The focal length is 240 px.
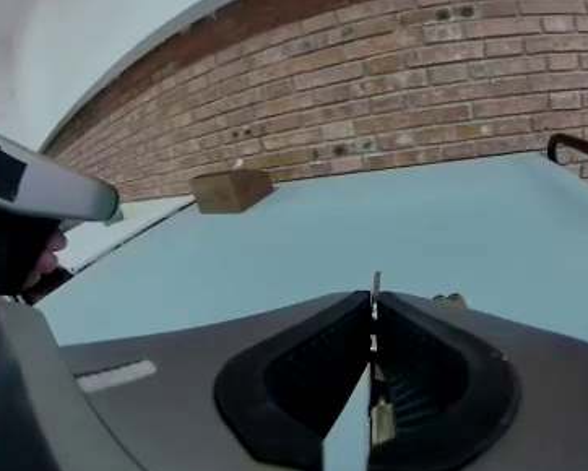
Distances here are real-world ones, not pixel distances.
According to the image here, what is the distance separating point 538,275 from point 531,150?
1.828 feet

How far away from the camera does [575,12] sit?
0.587 ft

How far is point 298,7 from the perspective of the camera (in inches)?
22.14

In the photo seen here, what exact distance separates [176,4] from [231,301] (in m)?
0.929

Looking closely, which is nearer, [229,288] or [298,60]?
[229,288]

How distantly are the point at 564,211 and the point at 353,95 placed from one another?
62.1cm

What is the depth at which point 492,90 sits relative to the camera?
17.03 inches

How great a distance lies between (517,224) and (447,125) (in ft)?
1.373

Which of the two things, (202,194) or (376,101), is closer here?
(376,101)

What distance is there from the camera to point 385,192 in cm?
54.5

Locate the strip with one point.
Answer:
(376, 301)

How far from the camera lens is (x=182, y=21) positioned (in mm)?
677

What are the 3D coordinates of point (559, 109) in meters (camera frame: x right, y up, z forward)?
(0.725, 0.321, 0.354)

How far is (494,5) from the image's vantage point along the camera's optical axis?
307mm

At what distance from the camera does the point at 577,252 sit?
0.180 meters

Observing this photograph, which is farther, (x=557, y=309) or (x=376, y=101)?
(x=376, y=101)

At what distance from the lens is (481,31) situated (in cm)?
36.5

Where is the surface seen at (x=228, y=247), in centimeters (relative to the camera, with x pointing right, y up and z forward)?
(-13.8, -2.7, 54.1)
